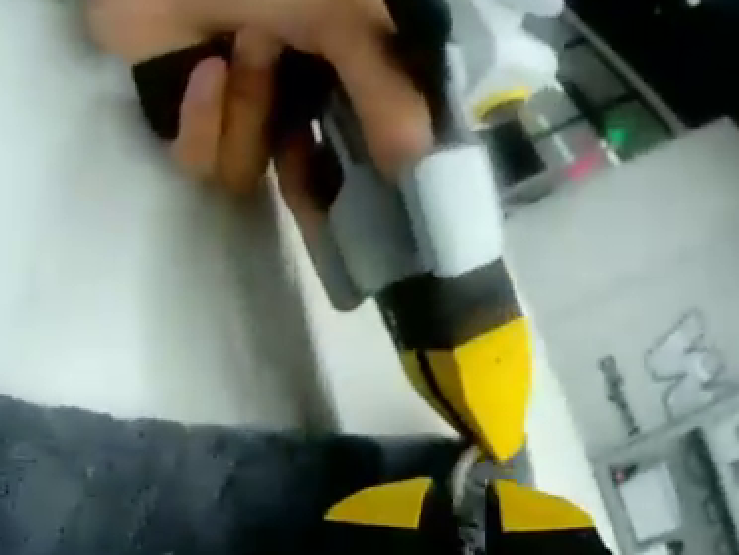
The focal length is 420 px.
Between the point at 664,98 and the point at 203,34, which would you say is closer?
the point at 203,34

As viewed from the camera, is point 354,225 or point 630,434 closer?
point 354,225

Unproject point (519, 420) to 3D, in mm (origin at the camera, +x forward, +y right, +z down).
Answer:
(119, 45, 45)

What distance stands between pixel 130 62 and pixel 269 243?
9.5cm

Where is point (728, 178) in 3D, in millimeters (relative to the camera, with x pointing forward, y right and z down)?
(1939, 2269, -685)

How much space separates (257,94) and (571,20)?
479.9cm

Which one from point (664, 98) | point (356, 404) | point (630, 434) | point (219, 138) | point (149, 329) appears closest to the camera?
point (149, 329)

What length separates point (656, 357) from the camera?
207.4cm

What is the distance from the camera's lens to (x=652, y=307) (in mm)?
2137

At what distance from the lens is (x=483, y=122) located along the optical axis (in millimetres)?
167

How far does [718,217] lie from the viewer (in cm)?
195.8

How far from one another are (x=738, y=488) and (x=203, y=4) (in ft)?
7.378

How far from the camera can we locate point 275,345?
0.489 feet

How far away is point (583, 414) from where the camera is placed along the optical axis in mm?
2229

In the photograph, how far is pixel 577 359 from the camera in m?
2.334

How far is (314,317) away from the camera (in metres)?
0.180

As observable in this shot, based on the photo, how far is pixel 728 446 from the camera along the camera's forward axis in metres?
1.358

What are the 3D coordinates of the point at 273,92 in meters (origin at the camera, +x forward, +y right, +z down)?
(0.129, -0.034, -0.061)

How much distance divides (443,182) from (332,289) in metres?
0.067

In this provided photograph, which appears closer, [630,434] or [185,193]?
[185,193]

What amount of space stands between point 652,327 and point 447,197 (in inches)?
104.17

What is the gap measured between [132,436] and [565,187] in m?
2.835

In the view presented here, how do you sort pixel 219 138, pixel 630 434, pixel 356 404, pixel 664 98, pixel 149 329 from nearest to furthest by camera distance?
pixel 149 329 < pixel 219 138 < pixel 356 404 < pixel 630 434 < pixel 664 98
